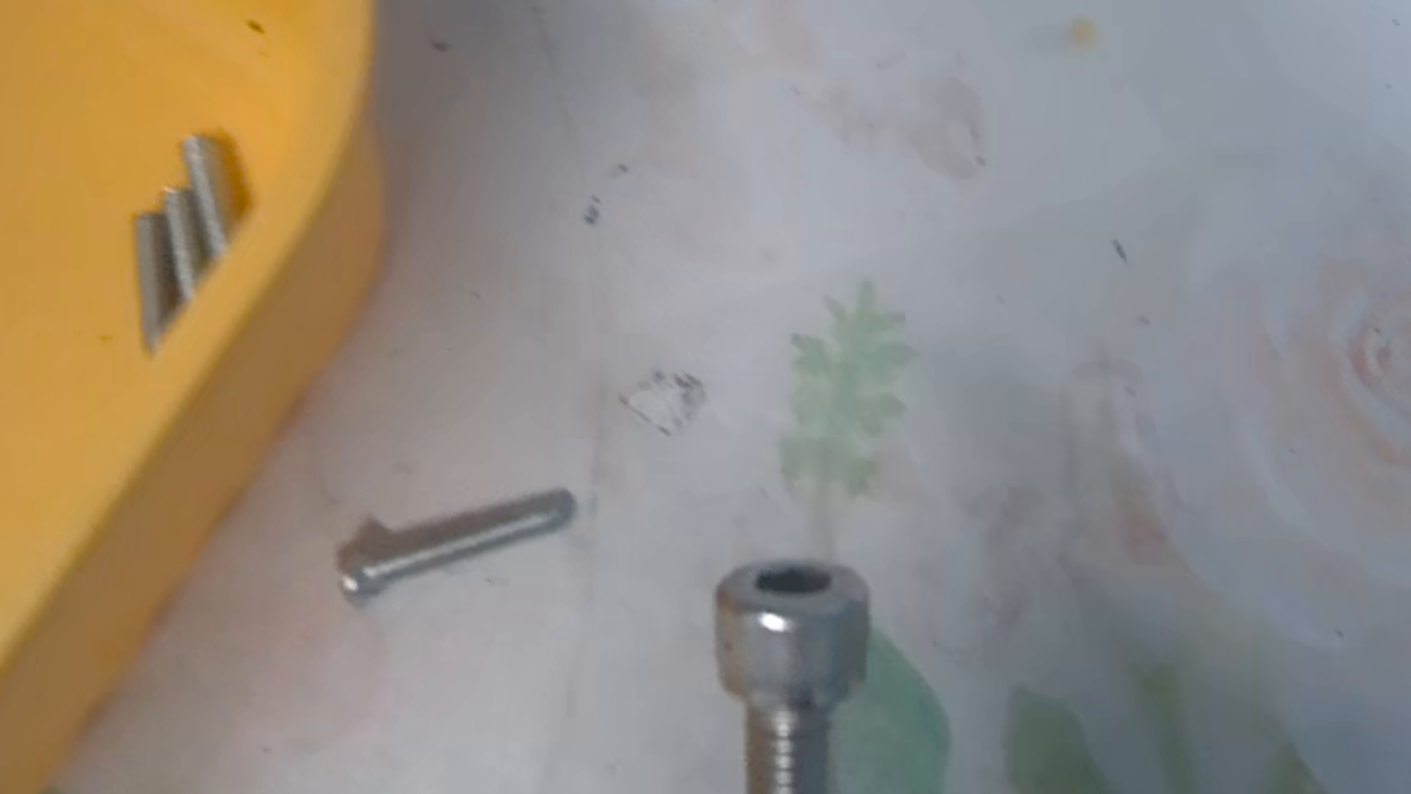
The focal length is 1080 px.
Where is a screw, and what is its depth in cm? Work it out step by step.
Pixel: (384, 553)
Endpoints: (341, 572), (553, 490)
Size in pixels = √((553 - 341)² + (572 - 490)²) = 227 px
Physical size ≈ 3.4 cm
Depth = focal length × physical size / size in pixels = 1080 × 3.4 / 227 = 16.2 cm
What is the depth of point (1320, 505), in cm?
19.8
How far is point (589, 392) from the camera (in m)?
0.184
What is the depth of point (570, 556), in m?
0.176
